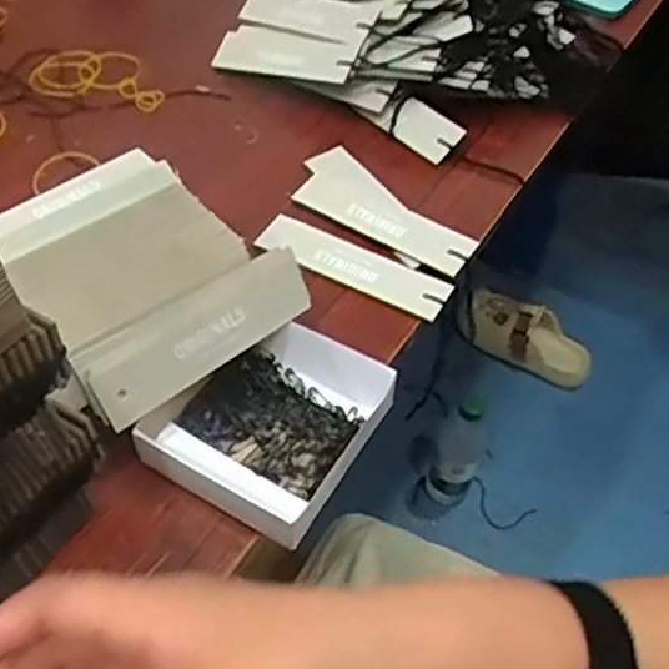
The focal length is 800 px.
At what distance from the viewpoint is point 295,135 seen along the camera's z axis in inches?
23.29

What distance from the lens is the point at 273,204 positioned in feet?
1.82

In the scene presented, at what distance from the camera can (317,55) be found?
0.61 metres

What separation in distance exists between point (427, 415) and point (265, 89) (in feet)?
2.76

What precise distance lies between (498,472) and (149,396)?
962 millimetres

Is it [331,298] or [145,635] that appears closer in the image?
[145,635]

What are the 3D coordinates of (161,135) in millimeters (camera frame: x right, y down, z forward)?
(-131, -150, 605)

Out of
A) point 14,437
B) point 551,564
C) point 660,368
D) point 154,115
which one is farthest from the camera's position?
point 660,368

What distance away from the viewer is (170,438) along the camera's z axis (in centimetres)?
41.3

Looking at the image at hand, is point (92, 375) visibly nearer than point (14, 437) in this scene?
No

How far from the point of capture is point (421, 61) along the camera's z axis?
586 millimetres

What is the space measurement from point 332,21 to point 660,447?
1012 millimetres

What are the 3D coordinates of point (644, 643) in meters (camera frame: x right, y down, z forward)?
(0.128, 0.127, 0.327)

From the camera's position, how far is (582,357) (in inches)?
55.06

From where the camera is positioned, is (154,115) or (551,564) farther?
(551,564)

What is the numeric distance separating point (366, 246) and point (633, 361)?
1.02 m

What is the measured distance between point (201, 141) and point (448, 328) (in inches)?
35.54

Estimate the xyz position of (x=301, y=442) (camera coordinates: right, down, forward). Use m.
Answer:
(-0.018, 0.058, 0.423)

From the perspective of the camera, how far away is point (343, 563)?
2.074ft

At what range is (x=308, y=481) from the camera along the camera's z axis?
16.09 inches

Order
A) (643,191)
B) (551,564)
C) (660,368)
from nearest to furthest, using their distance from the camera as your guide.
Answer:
(551,564) < (660,368) < (643,191)

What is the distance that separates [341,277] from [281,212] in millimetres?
71

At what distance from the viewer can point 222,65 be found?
633mm
